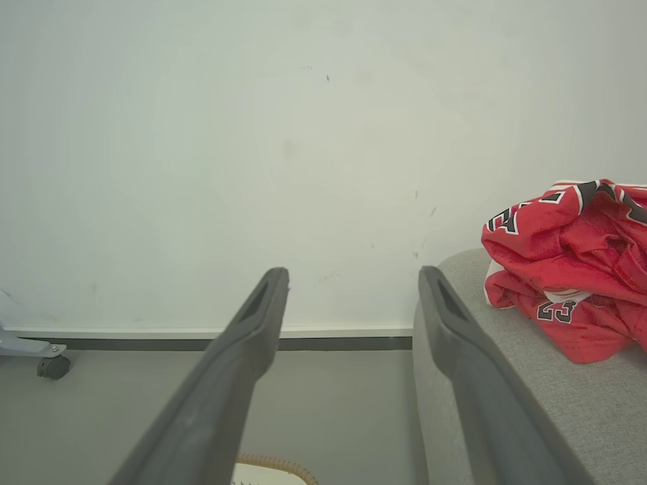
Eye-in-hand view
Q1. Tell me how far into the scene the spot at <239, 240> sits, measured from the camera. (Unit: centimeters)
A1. It's 71.4 centimeters away.

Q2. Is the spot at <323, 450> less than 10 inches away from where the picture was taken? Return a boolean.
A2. false

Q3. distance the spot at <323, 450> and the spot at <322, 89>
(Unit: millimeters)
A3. About 635 millimeters, straight-line.

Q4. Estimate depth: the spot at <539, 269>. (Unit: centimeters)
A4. Looks like 26.3 centimeters.

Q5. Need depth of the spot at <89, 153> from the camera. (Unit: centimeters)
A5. 69.7 centimeters from the camera.

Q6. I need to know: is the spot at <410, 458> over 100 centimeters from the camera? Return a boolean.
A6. false

